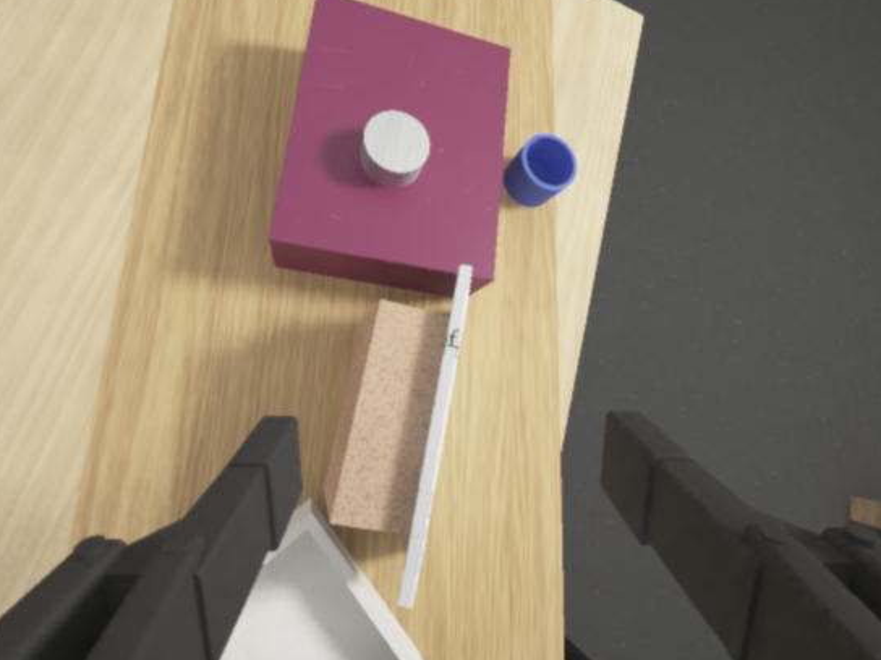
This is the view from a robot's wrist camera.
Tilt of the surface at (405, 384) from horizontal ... 0 deg
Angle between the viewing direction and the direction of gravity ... 19 deg
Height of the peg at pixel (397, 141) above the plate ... 1.8cm
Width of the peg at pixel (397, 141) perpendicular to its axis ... 3.5cm
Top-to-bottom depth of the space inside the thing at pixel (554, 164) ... 2.9cm
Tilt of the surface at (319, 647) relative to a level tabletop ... 0 deg
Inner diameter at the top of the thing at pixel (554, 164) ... 3.6cm
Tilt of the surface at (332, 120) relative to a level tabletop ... 0 deg
